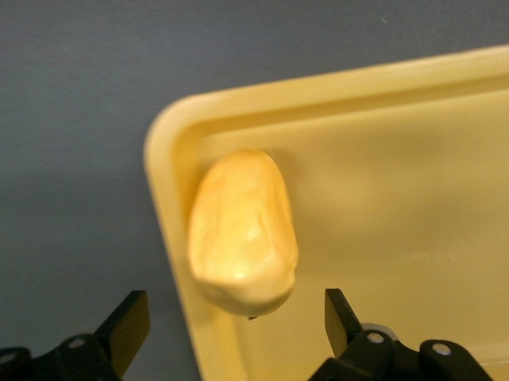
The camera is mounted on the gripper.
(1) Lateral shift needed to align the end effector with the yellow-orange potato? Tell me briefly.
Solution: 0.003 m right.
(2) To point directly at the yellow-orange potato, which way does the arm need to shift in the wrist camera view, upward or downward? Tell me briefly.
Solution: Up, in the image.
(3) Need depth of the yellow-orange potato from the camera. Tell me briefly.
Solution: The camera is 0.164 m from the yellow-orange potato.
